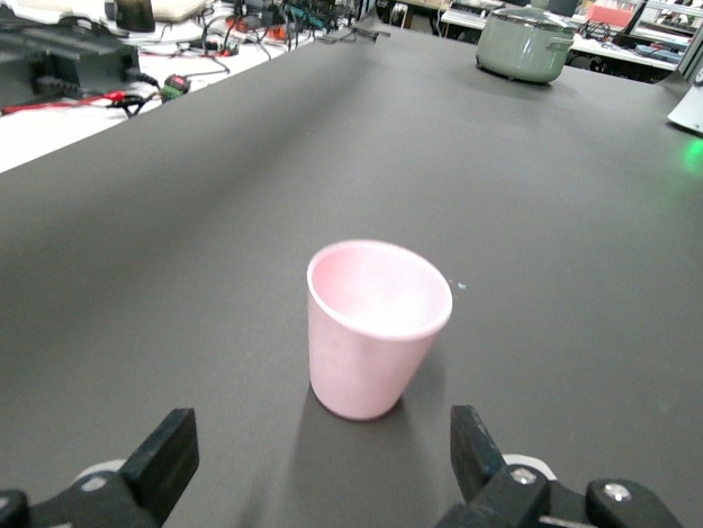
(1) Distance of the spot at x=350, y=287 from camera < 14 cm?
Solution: no
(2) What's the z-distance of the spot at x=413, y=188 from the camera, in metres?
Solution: about 0.516 m
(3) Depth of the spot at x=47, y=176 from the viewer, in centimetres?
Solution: about 41.2 cm
